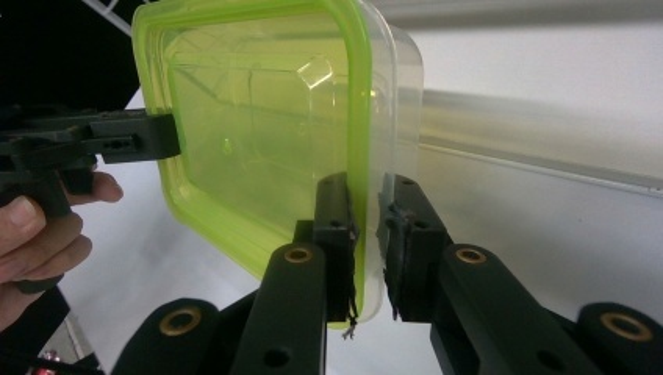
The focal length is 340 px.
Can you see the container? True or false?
true
